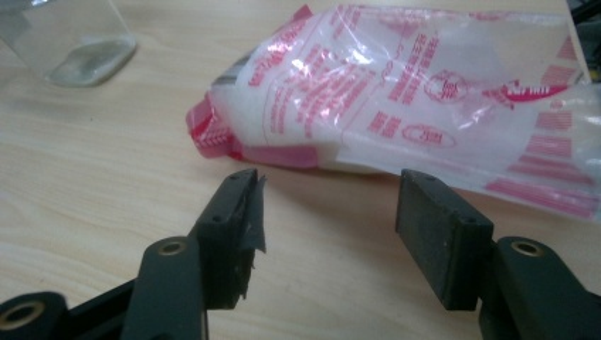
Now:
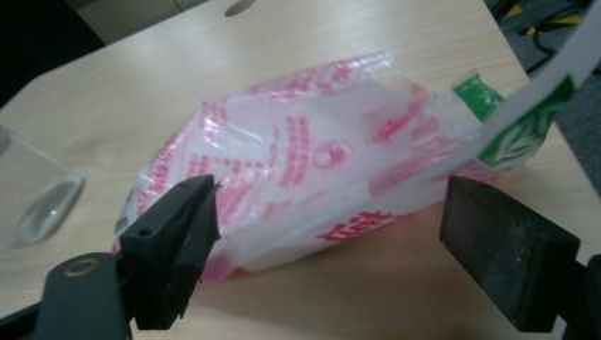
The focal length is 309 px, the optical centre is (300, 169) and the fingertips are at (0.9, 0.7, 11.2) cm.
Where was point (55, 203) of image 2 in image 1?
[109, 56]
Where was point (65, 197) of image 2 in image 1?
[119, 54]
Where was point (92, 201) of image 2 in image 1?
[147, 66]
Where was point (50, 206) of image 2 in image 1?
[102, 57]
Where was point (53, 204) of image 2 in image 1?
[105, 57]
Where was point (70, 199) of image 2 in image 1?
[123, 57]
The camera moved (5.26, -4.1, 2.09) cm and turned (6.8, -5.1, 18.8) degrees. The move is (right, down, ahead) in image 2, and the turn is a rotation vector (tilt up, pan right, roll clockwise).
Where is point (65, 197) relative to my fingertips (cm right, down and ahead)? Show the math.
Same point in image 1: (119, 54)
Lens distortion: small
Corrected for the turn = (119, 54) rotated by (-6.8, 5.1, -18.8) degrees = (138, 153)
Shift in x = 138 − 65 = 73 px
Pixels from centre = 138 − 300 = -162 px
Depth = (focal length × move right − pixels from centre × move ahead) / shift = (309 × 5.26 − (-162) × 2.09) / 73 = (1625.34 − (-338.58)) / 73 = 1963.92 / 73 = 26.9 cm
Right of the camera ≈ -20.6 cm
Down from the camera ≈ 2.4 cm
Offset = (right, down, depth) − fingertips = (-20.6, 2.4, 26.9) − (0.9, 0.7, 11.2) = (-21.5, 1.7, 15.7) cm
Would closing now pinch that exact spot? no
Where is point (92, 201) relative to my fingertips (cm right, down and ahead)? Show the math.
Same point in image 1: (147, 66)
Lens distortion: small
Corrected for the turn = (147, 66) rotated by (-6.8, 5.1, -18.8) degrees = (165, 155)
Shift in x = 165 − 92 = 73 px
Pixels from centre = 165 − 300 = -135 px
Depth = (focal length × move right − pixels from centre × move ahead) / shift = (309 × 5.26 − (-135) × 2.09) / 73 = (1625.34 − (-282.15)) / 73 = 1907.49 / 73 = 26.1 cm
Right of the camera = (x − centre x) × depth / focal length = (92 − 300) × 26.1 / 309 = -17.6 cm
Down from the camera = (y − centre y) × depth / focal length = (201 − 169) × 26.1 / 309 = 2.7 cm
Offset = (right, down, depth) − fingertips = (-17.6, 2.7, 26.1) − (0.9, 0.7, 11.2) = (-18.5, 2.0, 14.9) cm
Would closing now pinch that exact spot? no
